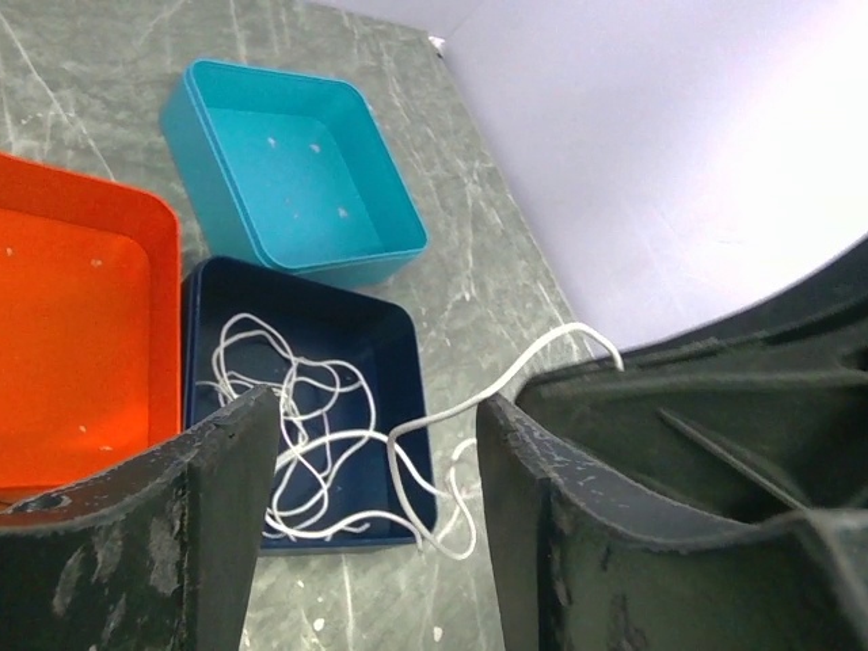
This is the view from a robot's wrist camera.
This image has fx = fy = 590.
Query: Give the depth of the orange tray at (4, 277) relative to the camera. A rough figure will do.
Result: 347 mm.
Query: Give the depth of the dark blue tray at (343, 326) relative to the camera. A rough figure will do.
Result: 491 mm.
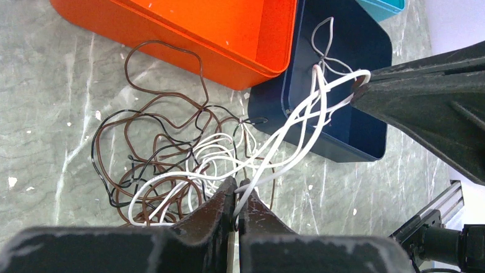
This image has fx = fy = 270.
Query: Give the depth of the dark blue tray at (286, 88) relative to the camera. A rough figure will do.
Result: 245 mm.
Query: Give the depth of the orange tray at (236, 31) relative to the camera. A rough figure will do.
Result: 280 mm.
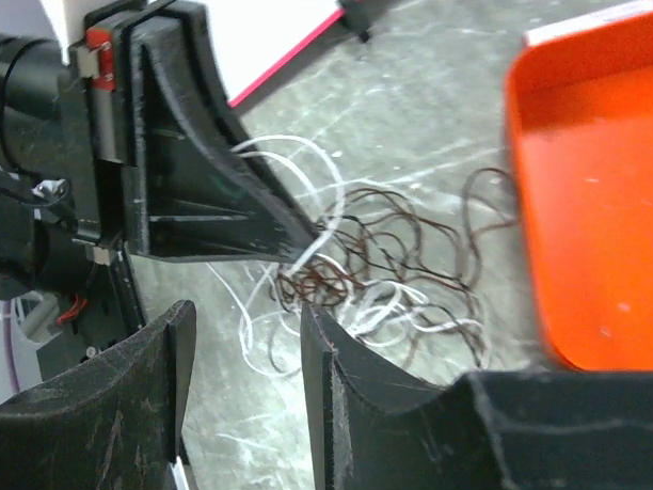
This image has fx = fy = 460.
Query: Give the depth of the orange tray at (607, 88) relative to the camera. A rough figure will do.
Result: 287 mm.
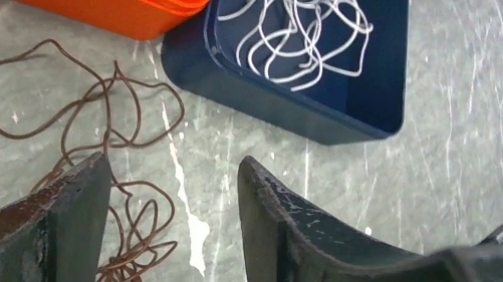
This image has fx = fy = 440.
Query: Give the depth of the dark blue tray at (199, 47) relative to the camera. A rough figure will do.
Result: 252 mm.
